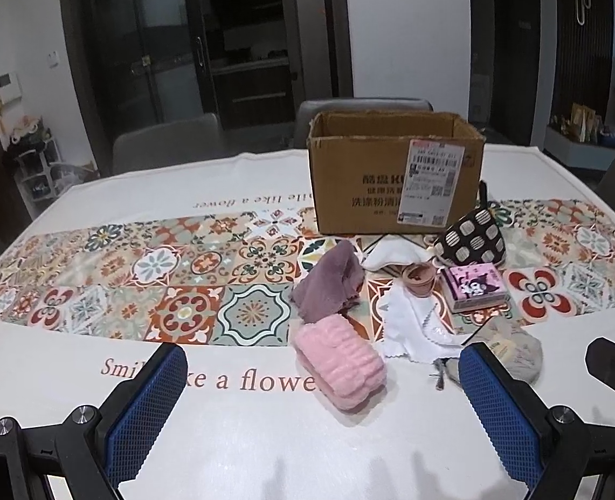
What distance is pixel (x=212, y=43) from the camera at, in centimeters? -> 310 centimeters
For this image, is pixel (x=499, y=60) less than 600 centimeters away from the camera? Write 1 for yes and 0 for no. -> 1
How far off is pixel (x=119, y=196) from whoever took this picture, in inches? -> 29 inches
